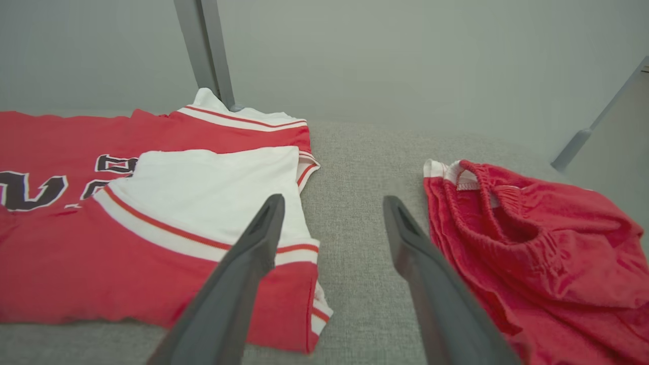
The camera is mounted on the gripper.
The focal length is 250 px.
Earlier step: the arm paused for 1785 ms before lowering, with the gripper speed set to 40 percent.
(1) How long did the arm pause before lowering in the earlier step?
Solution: The arm paused for 1785 ms before lowering.
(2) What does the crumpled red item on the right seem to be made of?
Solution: soft fabric
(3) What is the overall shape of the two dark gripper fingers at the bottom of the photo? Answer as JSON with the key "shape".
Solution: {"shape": "long and tapered"}
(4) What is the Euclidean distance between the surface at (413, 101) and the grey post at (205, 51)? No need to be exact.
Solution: ~47 centimetres
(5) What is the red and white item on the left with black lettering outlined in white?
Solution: a sports jersey
